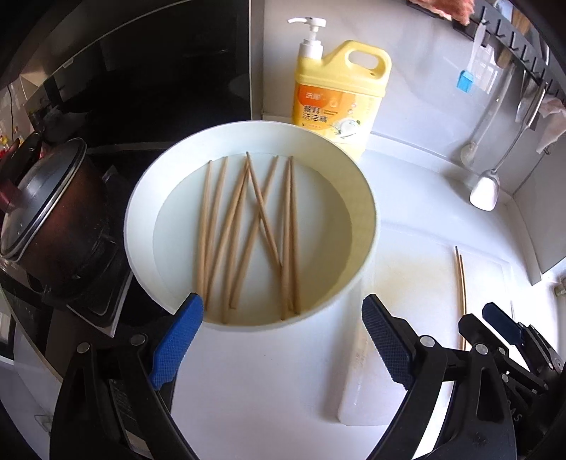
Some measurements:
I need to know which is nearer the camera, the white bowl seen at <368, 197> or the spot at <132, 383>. The spot at <132, 383>.
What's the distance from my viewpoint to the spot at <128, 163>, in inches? 14.5 inches.
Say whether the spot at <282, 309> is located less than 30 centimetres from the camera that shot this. Yes.
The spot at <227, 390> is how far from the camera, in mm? 187 millimetres.
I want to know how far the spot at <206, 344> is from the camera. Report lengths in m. 0.212 metres.
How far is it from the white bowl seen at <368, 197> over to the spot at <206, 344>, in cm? 24.9 centimetres.
